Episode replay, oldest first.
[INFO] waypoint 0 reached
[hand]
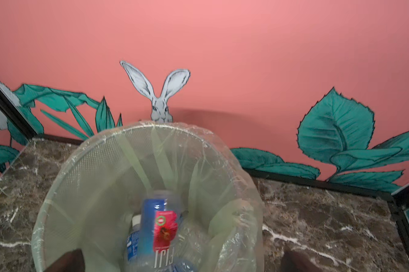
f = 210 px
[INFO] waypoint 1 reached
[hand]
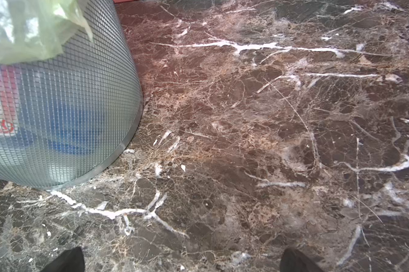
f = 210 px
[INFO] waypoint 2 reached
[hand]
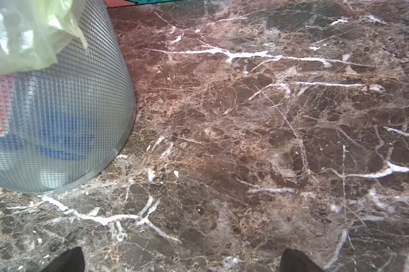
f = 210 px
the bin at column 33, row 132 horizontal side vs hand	left
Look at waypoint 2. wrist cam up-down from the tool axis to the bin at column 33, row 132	up by 2 cm
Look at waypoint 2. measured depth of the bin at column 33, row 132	17 cm
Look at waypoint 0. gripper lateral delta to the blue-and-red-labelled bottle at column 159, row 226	left by 4 cm
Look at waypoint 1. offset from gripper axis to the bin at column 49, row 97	left by 10 cm, then up by 5 cm
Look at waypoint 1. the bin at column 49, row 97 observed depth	16 cm
